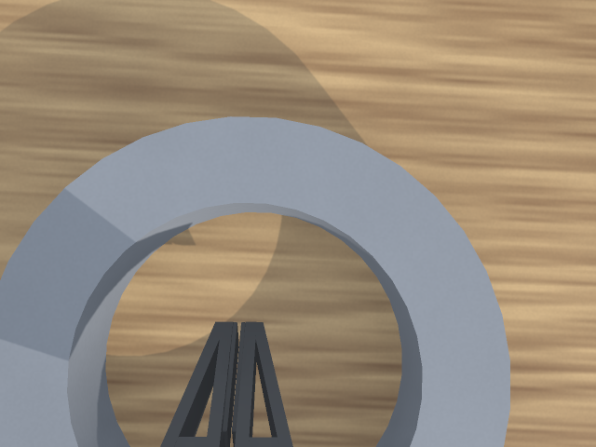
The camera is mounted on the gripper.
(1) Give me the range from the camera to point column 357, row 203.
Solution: 0.124 m
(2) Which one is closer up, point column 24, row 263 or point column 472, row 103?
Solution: Point column 24, row 263
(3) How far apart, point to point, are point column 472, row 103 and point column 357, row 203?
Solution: 0.050 m
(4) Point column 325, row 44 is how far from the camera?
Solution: 0.151 m
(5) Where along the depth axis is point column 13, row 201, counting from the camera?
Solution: 0.148 m
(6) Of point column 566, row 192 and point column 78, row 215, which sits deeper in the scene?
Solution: Point column 566, row 192
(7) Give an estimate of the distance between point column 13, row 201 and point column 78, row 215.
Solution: 0.036 m
